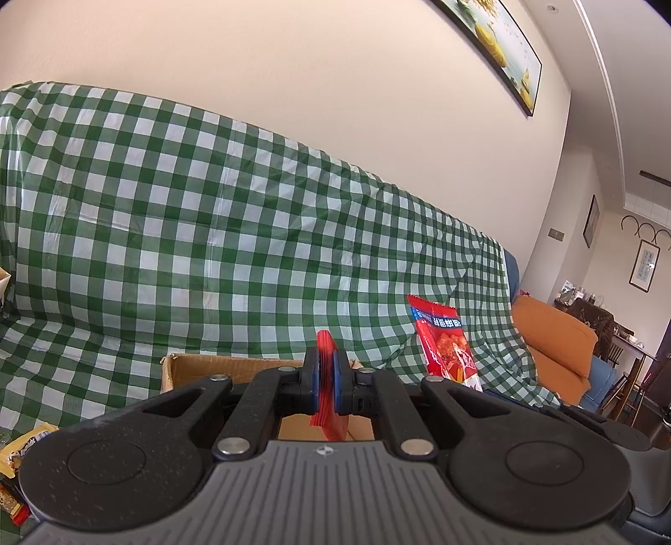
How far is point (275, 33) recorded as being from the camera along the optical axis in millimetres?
598

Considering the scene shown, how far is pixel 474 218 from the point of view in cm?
123.7

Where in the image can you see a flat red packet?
[328,394]

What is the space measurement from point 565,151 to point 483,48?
7.473 feet

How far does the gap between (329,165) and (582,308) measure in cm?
306.1

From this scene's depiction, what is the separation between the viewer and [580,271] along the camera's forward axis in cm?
289.4

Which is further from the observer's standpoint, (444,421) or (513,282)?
(513,282)

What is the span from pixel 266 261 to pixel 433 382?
21.68 inches

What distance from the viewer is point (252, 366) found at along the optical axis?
0.37 metres

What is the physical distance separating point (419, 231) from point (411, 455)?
2.840 ft

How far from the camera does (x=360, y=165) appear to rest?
86.0cm

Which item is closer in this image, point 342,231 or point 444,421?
point 444,421

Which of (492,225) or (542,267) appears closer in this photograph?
(492,225)

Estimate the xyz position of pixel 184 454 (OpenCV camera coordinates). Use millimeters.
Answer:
(-30, 37, 54)

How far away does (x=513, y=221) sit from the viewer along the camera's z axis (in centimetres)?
147.8

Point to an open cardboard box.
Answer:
(218, 369)

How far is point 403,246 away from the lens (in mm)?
833

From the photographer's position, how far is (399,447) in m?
0.06

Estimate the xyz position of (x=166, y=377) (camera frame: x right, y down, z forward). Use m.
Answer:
(-0.163, 0.100, 0.278)
